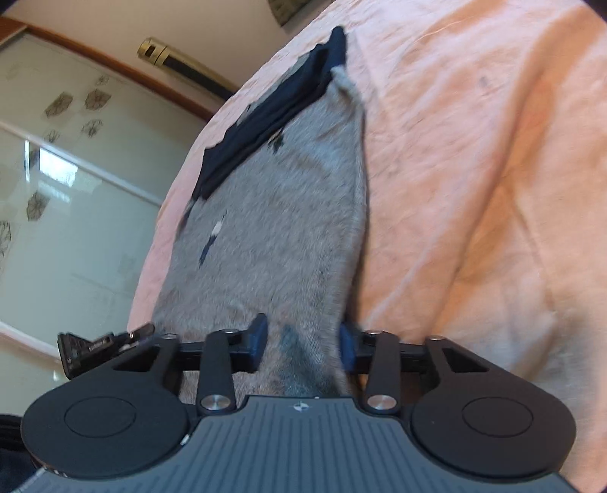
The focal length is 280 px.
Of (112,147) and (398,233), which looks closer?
(398,233)

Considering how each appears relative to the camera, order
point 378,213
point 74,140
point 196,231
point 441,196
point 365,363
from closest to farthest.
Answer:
point 365,363 → point 441,196 → point 378,213 → point 196,231 → point 74,140

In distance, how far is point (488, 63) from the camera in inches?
4.59

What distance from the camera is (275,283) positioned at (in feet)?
0.680

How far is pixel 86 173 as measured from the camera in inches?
36.30

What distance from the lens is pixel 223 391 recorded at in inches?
2.41

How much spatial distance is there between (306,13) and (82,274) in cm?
152.9

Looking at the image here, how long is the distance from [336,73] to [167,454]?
1.028ft

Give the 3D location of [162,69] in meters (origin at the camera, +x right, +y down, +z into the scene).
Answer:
(-0.706, -0.946, 1.093)

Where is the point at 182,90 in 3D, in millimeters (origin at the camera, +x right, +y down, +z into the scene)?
(-721, -1001, 1414)

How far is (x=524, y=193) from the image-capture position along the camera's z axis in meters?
0.091

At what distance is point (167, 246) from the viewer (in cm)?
59.2

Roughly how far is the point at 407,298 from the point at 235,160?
356mm

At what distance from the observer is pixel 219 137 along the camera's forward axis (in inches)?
24.70

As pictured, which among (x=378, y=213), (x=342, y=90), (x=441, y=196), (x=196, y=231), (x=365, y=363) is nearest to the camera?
(x=365, y=363)

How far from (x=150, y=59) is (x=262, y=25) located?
1.957ft

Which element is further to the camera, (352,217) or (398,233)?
(352,217)

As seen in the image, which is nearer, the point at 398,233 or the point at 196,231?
the point at 398,233

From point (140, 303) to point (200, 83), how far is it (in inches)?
44.81

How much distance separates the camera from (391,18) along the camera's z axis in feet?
0.781

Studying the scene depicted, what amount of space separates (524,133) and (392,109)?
10.5cm

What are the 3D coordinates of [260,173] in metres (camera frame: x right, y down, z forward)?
(-0.047, -0.094, 0.319)

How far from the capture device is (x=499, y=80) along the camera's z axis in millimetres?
108
